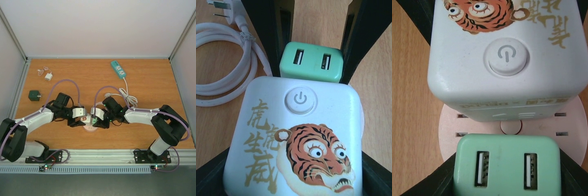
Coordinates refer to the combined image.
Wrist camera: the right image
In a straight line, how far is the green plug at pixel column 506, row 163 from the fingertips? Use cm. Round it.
Distance is 4 centimeters.

